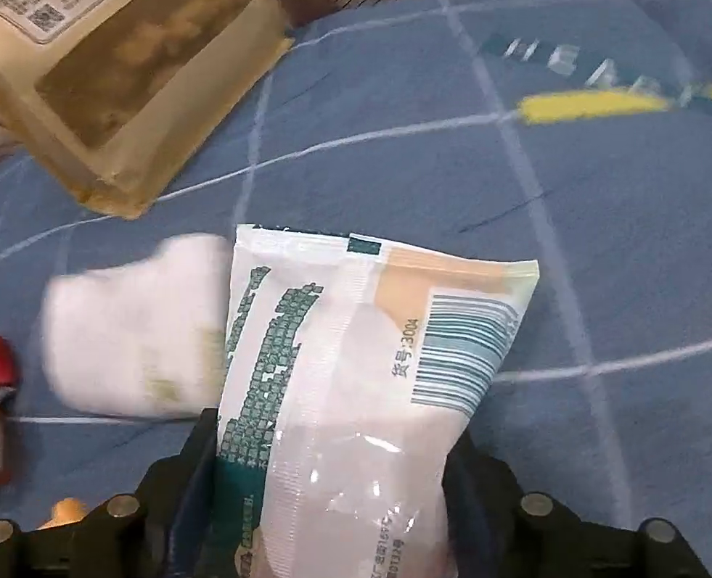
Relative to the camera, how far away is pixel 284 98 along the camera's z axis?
23.6 centimetres

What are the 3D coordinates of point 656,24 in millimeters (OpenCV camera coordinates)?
(195, -169, 199)

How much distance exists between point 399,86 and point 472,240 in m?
0.108

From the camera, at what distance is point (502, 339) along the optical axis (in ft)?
0.332

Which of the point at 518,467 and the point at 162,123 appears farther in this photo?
the point at 162,123

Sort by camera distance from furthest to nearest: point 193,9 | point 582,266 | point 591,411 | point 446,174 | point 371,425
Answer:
point 193,9 > point 446,174 > point 582,266 > point 591,411 > point 371,425

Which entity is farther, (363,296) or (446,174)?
(446,174)

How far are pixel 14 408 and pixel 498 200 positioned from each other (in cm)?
24.2

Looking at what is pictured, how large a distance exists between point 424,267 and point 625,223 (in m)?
0.088

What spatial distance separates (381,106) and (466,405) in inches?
6.44

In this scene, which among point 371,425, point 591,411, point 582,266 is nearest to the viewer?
point 371,425

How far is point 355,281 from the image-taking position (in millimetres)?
114

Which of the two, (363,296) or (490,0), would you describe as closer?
(363,296)

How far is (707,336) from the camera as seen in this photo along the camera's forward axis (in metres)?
0.112

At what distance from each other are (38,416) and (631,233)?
261mm

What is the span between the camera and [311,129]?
0.214 meters

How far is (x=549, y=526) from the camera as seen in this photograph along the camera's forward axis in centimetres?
6.7

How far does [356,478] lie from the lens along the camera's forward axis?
8.8cm

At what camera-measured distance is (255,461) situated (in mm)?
93

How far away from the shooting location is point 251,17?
0.787ft

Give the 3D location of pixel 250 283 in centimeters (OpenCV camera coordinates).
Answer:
(-3.0, -0.1, 12.2)

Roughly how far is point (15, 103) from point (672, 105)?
317mm

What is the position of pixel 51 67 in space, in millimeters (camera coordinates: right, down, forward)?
(-134, -102, 148)
